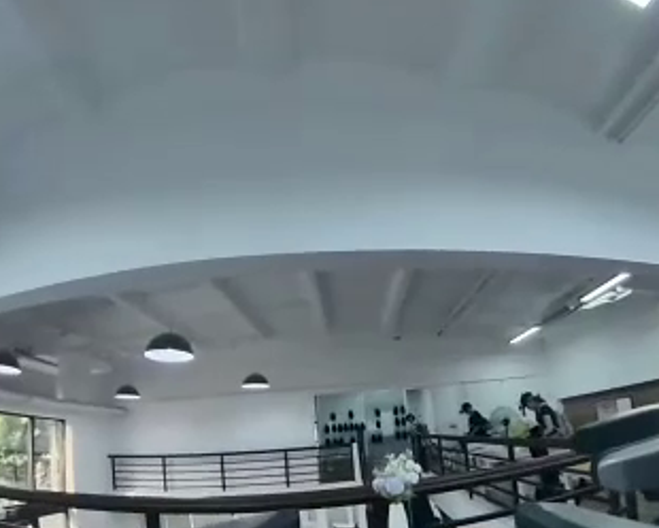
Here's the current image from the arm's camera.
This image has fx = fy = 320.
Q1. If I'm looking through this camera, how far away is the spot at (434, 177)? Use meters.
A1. about 1.885 m

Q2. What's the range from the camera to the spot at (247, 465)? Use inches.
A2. about 240.1 in

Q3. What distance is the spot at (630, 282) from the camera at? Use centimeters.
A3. about 347.1 cm

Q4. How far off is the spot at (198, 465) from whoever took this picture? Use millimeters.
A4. about 6041 mm

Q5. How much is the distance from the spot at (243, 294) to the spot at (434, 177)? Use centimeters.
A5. about 429.0 cm

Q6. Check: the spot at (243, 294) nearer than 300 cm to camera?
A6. no

